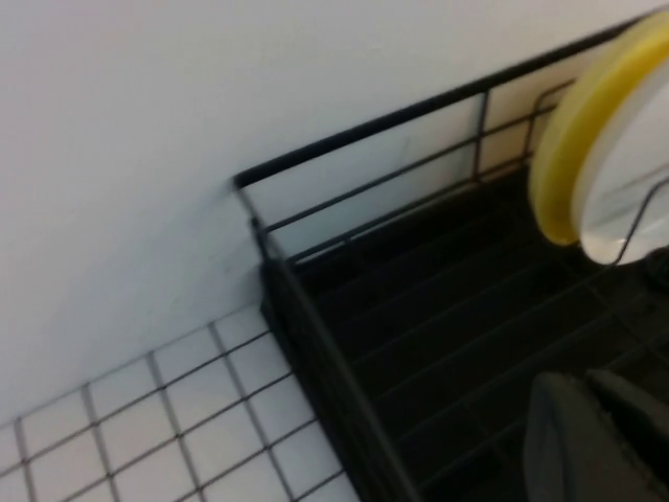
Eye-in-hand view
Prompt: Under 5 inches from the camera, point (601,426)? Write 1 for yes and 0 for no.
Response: 1

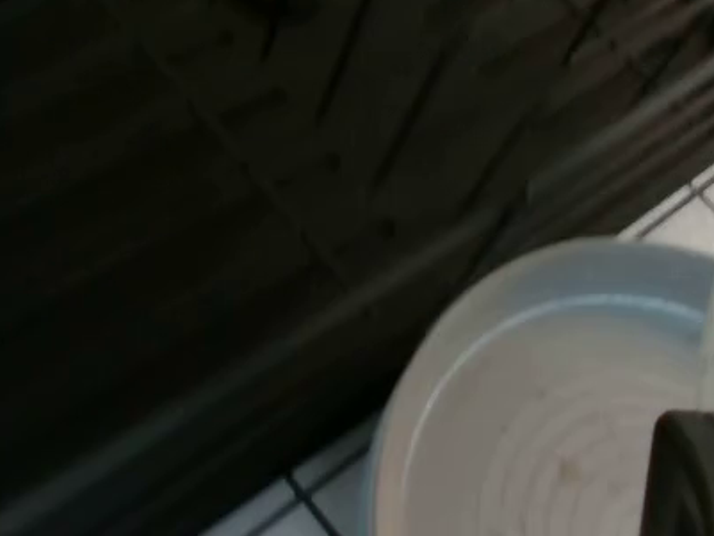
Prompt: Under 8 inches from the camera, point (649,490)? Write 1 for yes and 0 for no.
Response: 1

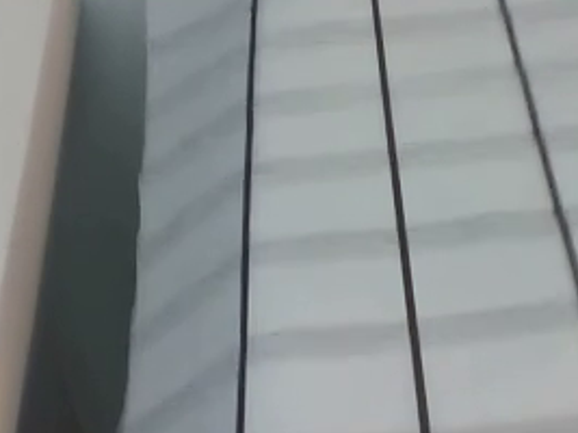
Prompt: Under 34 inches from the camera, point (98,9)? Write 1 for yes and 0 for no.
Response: 1

